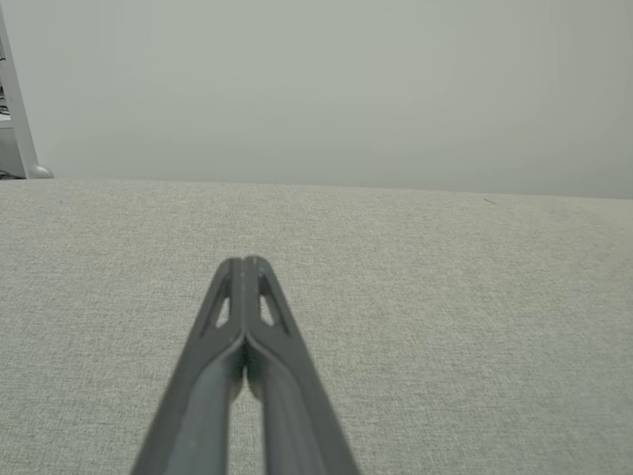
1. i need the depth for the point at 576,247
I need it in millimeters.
425 millimeters
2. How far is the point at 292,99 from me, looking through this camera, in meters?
0.644 meters
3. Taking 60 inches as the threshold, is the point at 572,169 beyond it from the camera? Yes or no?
no
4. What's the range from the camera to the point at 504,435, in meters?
0.248 meters
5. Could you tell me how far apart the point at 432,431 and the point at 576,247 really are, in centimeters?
26.4 centimeters
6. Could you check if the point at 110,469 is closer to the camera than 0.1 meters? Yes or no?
no
